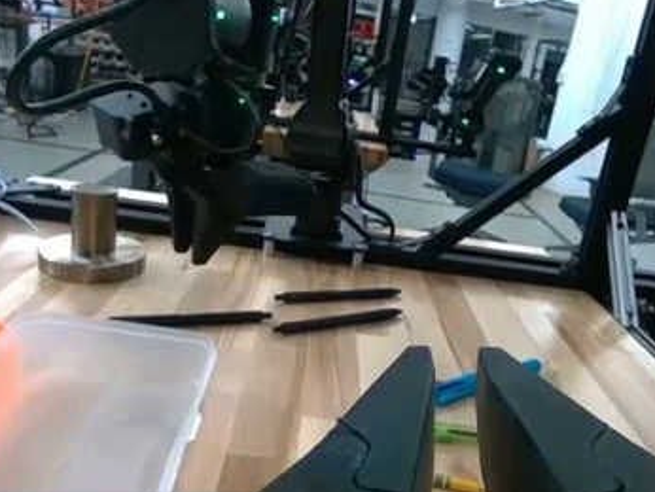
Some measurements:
Which has less clearance from the photo's bottom edge, the blue pen located at x=453, y=390 or the yellow marker located at x=459, y=485? -> the yellow marker
Is a left pan the correct fix for the blue pen located at x=453, y=390 being off-centre? -> no
